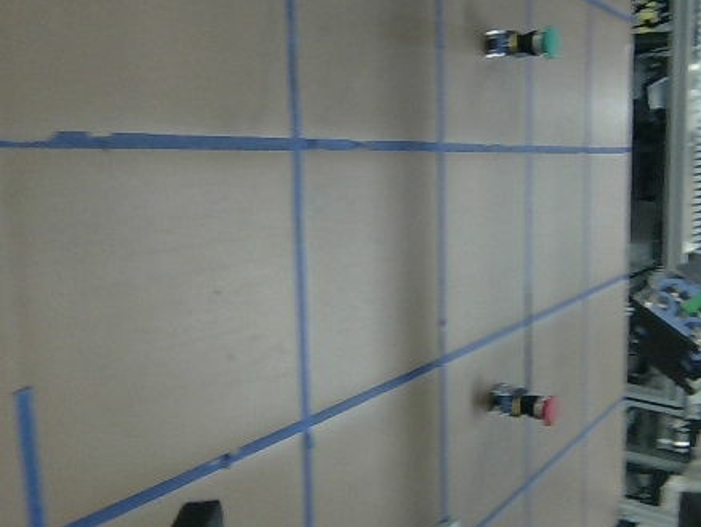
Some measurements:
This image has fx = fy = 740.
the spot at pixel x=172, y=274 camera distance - 52.4 cm
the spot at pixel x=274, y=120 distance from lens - 59.1 cm
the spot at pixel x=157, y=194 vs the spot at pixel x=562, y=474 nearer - the spot at pixel x=157, y=194
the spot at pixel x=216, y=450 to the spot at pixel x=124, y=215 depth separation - 8.8 cm
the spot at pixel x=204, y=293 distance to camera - 55.0 cm
